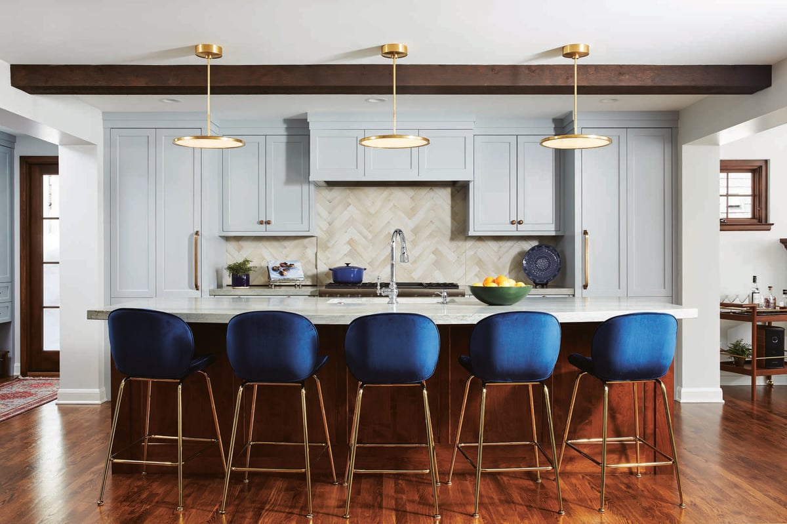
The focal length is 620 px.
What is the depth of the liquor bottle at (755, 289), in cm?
575.4
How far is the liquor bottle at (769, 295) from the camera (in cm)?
569.9
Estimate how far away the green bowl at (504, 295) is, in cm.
342.0
